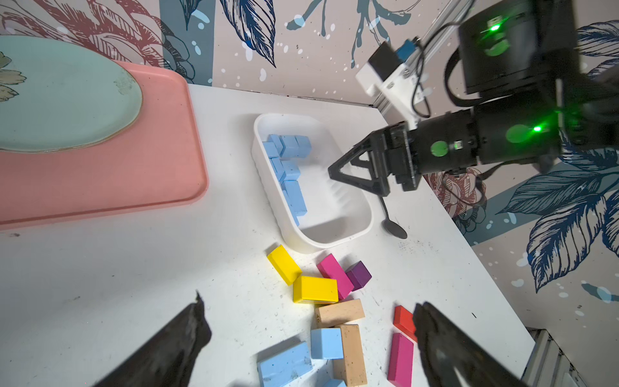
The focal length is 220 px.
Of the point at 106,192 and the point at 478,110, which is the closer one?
the point at 478,110

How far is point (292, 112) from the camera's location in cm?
53.0

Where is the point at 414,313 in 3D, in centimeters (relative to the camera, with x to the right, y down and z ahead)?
(4.8, 5.2, 9.7)

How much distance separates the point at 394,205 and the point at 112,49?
2.001 feet

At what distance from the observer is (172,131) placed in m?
0.354

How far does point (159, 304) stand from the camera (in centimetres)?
23.9

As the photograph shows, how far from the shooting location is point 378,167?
230 millimetres

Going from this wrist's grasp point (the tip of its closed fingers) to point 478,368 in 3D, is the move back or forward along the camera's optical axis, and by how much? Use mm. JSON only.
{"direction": "back", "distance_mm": 34}

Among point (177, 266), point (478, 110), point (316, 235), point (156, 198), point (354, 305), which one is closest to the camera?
point (478, 110)

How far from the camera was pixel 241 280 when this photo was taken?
288mm

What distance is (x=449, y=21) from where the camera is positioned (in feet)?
1.930

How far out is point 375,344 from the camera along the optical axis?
324 millimetres

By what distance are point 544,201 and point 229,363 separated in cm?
70.0

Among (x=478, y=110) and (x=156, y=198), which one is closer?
(x=478, y=110)

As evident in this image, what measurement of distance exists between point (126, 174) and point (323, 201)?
1.004 ft

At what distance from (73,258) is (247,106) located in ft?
1.164

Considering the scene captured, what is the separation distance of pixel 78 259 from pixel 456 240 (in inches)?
27.92

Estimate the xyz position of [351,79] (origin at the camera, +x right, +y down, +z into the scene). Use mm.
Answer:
(131, -308, 656)

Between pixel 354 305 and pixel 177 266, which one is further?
pixel 354 305

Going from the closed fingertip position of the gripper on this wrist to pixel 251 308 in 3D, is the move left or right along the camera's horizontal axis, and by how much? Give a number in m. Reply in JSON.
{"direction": "left", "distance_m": 0.072}

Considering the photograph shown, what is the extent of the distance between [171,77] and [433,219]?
656 mm

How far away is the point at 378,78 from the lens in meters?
0.239

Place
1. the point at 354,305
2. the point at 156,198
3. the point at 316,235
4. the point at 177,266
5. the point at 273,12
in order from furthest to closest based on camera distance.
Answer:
the point at 273,12, the point at 316,235, the point at 354,305, the point at 156,198, the point at 177,266

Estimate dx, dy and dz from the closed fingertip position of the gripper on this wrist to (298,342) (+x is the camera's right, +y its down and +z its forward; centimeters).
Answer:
(-1.3, 13.4, 18.5)

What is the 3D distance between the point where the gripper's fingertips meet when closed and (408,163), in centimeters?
17.8

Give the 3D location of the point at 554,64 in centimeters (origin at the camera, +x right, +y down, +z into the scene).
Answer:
(19.0, -9.0, 16.6)

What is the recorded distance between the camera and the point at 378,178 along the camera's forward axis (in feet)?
0.768
